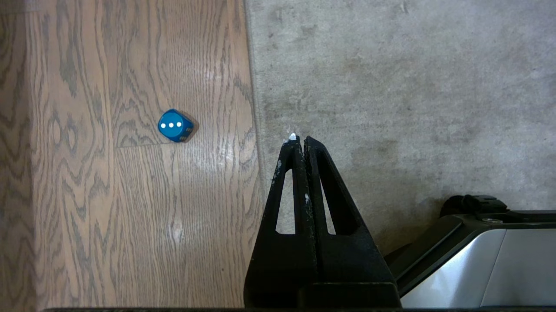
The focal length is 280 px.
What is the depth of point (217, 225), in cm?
57.0
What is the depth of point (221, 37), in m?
0.566
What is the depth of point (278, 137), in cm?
56.1
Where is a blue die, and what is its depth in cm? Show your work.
Pixel: (174, 125)
Endpoints: (166, 137), (183, 115)
Span in the image = sqrt((183 - 166)^2 + (137 - 115)^2) = 28 px
Actual span ≈ 5.0 cm
Depth = focal length * actual span / span in the image = 280 * 5.0 / 28 = 50.0 cm
